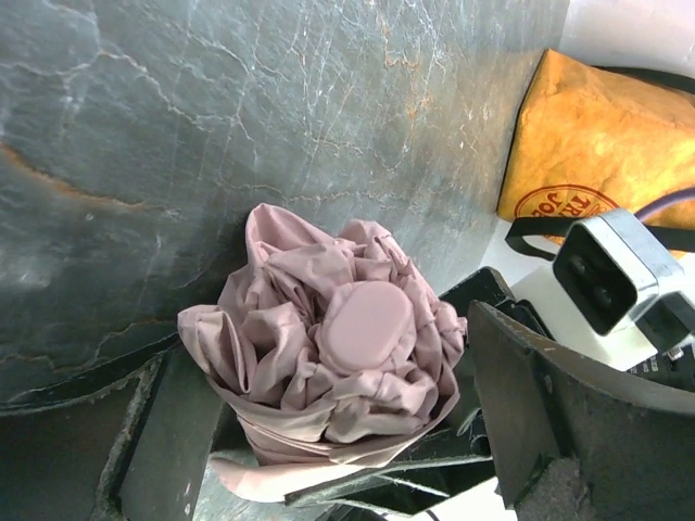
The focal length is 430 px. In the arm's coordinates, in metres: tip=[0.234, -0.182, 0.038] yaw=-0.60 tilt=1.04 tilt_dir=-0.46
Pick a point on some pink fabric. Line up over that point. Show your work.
Pink fabric: pixel (329, 344)
Spot straight below the gripper: (264, 279)
Offset right in the picture ≈ -0.028 m (measured parallel to the ground, though from here the point appears right of the landing spot)
Offset up in the picture ≈ 0.025 m (measured parallel to the ground, though from here the point appears below the landing spot)
Picture right, in the arm's axes = (cos(yaw), sin(yaw)) = (cos(-0.60), sin(-0.60)) = (0.825, -0.565)
Picture up, in the arm's axes = (-sin(yaw), cos(yaw)) = (0.565, 0.825)
Move = offset right × picture right + offset up × picture up = -0.028 × (0.825, -0.565) + 0.025 × (0.565, 0.825) = (-0.009, 0.036) m
Goal = tip + move = (0.234, -0.182) + (-0.009, 0.036) = (0.225, -0.146) m
Distance to move = √((-0.009)² + 0.036²) = 0.037 m
Lined up already (within 0.02 m)? 0.037 ≥ 0.02, so no
